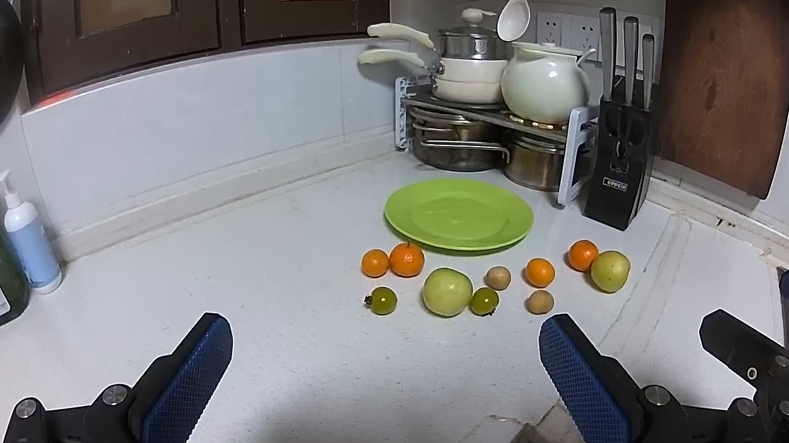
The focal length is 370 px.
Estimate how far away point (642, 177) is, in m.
0.475
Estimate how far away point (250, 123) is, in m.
0.608
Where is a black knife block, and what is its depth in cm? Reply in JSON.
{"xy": [621, 177], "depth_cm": 49.1}
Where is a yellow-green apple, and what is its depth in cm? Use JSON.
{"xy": [609, 270], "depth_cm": 36.9}
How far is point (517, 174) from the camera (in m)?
0.664
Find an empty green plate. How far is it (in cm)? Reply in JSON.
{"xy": [458, 216], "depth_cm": 55.1}
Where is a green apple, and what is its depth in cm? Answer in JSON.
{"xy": [447, 291], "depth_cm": 35.4}
